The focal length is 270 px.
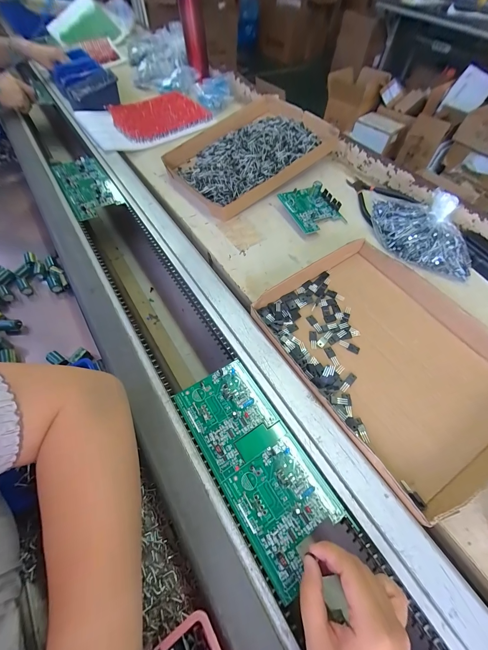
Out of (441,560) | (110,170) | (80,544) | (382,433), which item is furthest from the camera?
(110,170)

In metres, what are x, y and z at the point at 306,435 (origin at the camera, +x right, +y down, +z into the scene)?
(0.071, 0.125, 0.300)

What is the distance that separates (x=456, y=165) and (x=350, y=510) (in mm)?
2813

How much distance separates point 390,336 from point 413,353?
34mm

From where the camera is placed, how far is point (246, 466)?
0.288m

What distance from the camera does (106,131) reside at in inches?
28.61

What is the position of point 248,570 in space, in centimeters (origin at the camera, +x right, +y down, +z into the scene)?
(0.4, 21.9, 23.6)

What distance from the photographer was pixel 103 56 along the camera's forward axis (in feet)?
4.263

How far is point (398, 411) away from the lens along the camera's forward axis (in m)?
0.325

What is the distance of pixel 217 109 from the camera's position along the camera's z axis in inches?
30.47

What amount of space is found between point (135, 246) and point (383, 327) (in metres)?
0.623

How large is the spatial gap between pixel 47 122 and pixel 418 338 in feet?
4.358

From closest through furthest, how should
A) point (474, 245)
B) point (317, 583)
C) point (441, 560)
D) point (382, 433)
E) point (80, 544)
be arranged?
point (80, 544) → point (317, 583) → point (441, 560) → point (382, 433) → point (474, 245)

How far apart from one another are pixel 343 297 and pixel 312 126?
44.2cm

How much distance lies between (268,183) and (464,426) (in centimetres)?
49.2

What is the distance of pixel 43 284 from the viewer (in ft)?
1.615

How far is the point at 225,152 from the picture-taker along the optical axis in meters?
0.593

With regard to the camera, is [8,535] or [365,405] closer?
[8,535]

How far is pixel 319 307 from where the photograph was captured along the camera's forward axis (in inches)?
15.72

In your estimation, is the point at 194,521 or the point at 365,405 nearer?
the point at 194,521

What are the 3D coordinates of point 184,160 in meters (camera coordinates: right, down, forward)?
(-0.140, -0.388, 0.626)

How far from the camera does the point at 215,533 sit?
248mm

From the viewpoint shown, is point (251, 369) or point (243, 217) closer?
point (251, 369)
